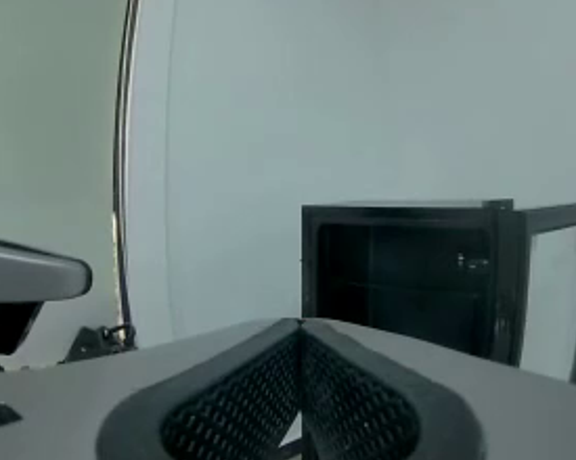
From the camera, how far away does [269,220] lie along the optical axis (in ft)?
3.428

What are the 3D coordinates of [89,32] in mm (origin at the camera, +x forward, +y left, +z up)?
(831, 684, 635)

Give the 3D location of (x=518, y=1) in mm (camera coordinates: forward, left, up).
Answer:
(791, -846, 797)

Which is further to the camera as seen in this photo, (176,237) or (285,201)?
(285,201)

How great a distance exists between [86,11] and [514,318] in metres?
1.406

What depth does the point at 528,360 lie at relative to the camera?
468 mm

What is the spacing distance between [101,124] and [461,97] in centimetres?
129.9

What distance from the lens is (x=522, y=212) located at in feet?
1.306

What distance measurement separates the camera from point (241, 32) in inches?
36.57

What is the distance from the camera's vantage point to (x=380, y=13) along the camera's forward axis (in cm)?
121.8

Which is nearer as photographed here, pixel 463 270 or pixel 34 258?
pixel 34 258

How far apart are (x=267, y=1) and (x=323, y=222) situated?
894 millimetres

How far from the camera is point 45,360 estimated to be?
86.3 centimetres

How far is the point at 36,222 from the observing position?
2.774 ft

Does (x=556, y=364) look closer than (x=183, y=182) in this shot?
Yes

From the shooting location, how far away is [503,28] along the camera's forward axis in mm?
861

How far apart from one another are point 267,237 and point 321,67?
677 mm

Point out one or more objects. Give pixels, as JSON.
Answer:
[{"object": "fridge", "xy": [413, 279]}]
